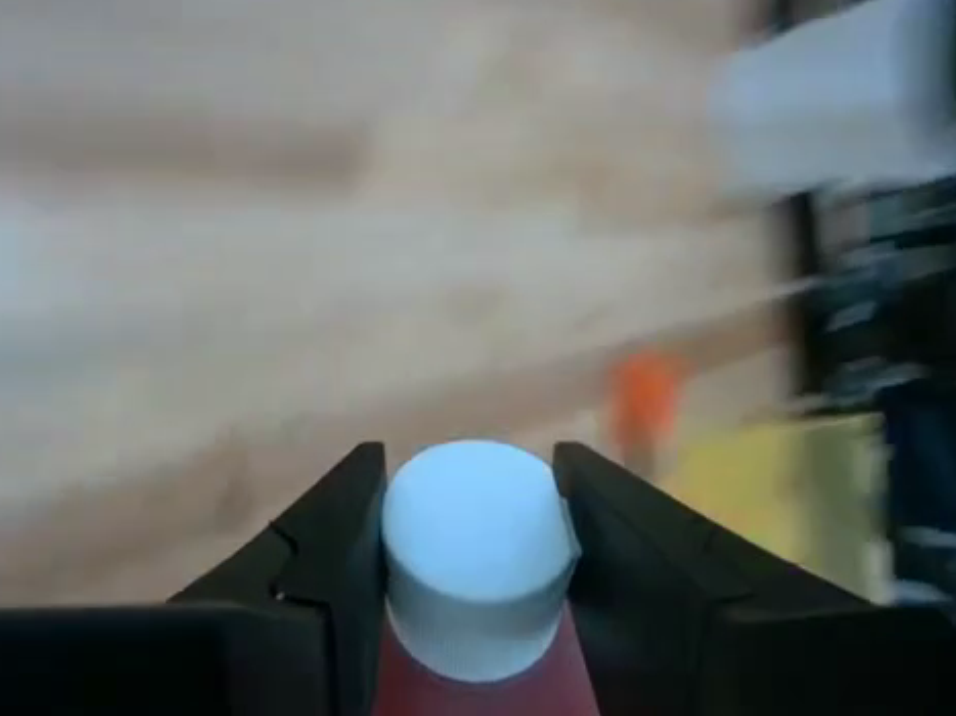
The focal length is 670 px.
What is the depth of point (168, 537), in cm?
24.0
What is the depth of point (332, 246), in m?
0.292
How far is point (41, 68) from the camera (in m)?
0.219
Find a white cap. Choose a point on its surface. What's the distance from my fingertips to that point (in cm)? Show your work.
Where the fingertips would meet: pixel (477, 476), depth ~ 11.0 cm
White cap: pixel (482, 547), depth ~ 8.4 cm
Ahead = object depth - fingertip depth = 8.4 - 11.0 = -2.6 cm
Right of the fingertips ~ -0.2 cm
Down from the fingertips ~ 0.5 cm
Distance = sqrt(ahead**2 + right**2 + down**2) = sqrt((-2.6)**2 + (-0.2)**2 + 0.5**2) = 2.7 cm
